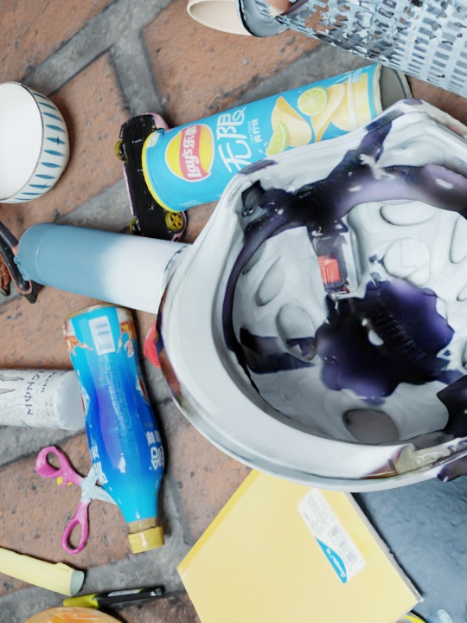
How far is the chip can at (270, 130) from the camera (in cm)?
62.1
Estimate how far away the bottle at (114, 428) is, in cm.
71.2
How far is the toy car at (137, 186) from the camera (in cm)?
71.5
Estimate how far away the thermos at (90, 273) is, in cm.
71.1
